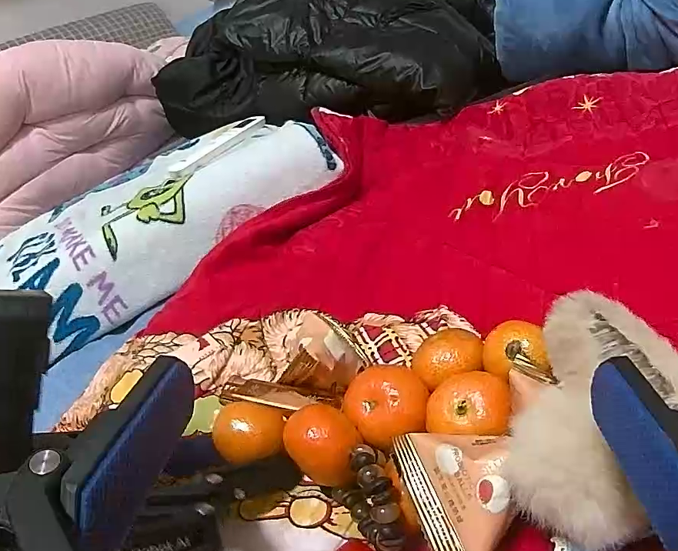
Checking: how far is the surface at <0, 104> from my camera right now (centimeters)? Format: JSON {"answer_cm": 76.1}
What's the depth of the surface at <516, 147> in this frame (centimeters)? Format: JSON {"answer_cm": 47.8}
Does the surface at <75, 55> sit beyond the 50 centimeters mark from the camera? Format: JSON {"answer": true}
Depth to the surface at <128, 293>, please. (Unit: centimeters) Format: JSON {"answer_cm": 44.6}
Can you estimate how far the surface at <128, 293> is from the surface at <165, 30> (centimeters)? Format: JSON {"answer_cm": 134.3}
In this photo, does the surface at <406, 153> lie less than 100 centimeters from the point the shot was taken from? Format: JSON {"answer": true}
